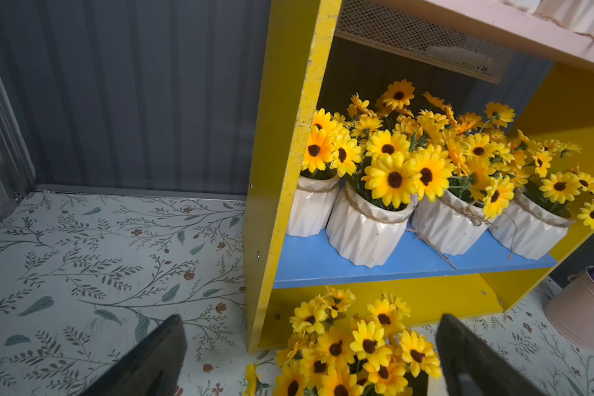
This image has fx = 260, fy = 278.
Given the gripper's current pointing direction, how far ahead of the fingertips is the blue board at (310, 263)? (in centimeters) No need to be exact.
about 16 centimetres
